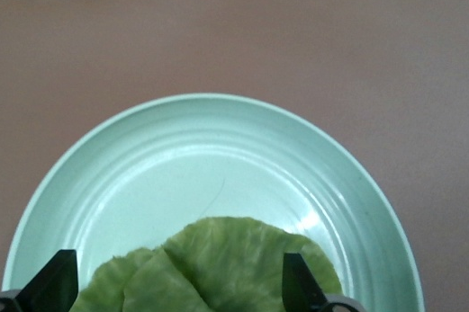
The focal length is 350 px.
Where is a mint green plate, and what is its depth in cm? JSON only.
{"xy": [178, 160], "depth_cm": 21.2}
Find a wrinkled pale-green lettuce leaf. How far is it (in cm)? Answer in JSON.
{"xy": [202, 291], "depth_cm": 16.9}
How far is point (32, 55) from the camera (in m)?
0.25
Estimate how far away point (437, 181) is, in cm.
23.1
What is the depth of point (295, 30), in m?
0.29
